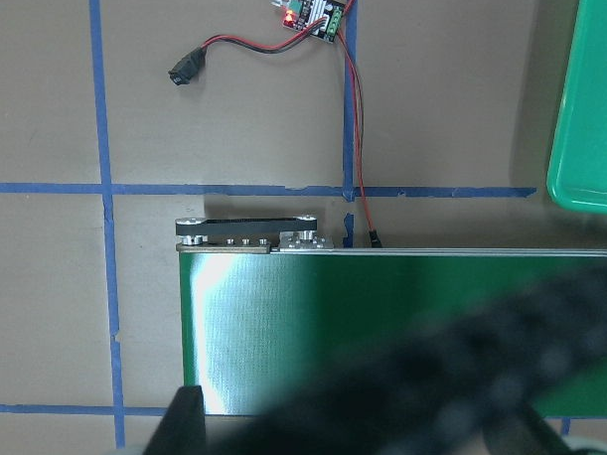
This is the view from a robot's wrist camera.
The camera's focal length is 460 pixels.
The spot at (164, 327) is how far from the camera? Close to 0.479 m.
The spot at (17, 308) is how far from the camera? Close to 0.477 m.
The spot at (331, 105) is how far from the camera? Close to 0.442 m.
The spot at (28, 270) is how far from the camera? Close to 0.470 m.
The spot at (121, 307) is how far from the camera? Close to 0.475 m.
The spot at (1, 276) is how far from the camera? Close to 0.472 m.
